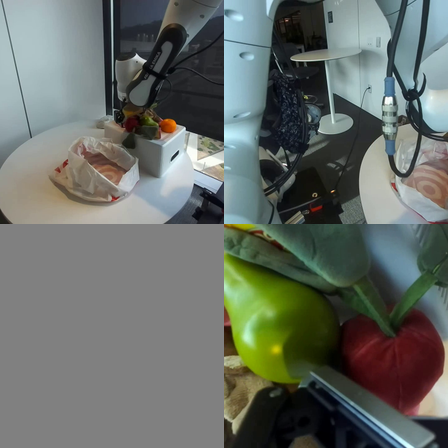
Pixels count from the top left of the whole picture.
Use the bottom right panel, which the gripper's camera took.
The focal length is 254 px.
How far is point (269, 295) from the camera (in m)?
0.134
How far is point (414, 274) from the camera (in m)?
0.175
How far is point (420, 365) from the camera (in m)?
0.140
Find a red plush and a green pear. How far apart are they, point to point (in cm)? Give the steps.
Red plush: pixel (394, 361), depth ~ 13.8 cm
Green pear: pixel (275, 319), depth ~ 13.1 cm
Offset across the image ~ 6.6 cm
Depth offset = 13.8 - 13.1 = 0.7 cm
Distance = sqrt(offset across the image**2 + depth offset**2) = sqrt(6.6**2 + 0.7**2) = 6.6 cm
